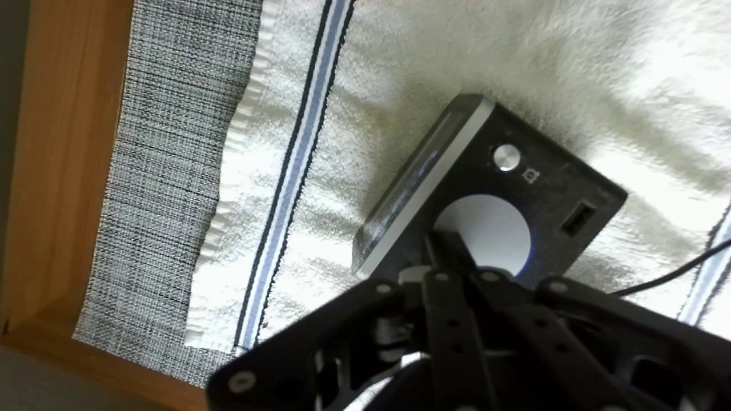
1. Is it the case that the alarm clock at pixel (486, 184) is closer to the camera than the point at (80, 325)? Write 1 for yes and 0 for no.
1
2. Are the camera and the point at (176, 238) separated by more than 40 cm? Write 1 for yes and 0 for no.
0
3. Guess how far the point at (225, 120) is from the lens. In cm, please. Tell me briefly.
The depth is 25.9 cm.
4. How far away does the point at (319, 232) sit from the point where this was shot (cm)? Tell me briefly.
Approximately 24.8 cm.
